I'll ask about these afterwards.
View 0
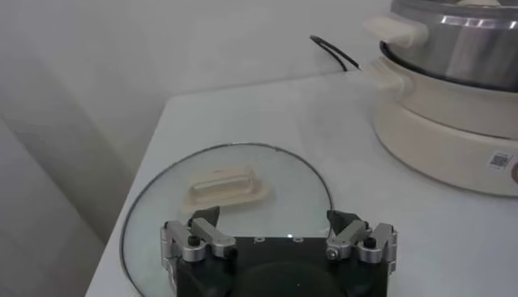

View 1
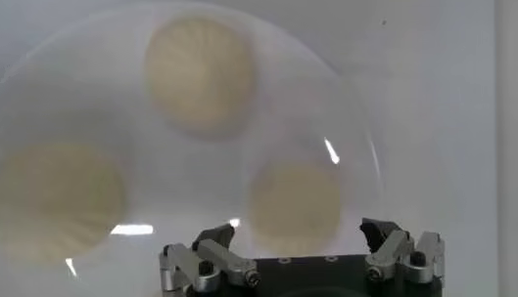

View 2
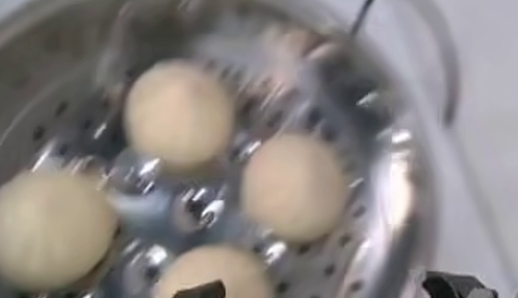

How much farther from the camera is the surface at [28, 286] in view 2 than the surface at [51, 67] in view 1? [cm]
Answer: 5.8 centimetres
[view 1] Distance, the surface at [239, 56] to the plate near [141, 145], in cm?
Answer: Approximately 10.7 centimetres
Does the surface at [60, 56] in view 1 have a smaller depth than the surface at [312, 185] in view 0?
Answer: Yes
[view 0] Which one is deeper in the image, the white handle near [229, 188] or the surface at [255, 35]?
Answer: The surface at [255, 35]
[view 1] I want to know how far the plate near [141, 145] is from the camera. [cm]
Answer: Approximately 26.0 centimetres
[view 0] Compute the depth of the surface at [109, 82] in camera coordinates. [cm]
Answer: Approximately 62.1 centimetres
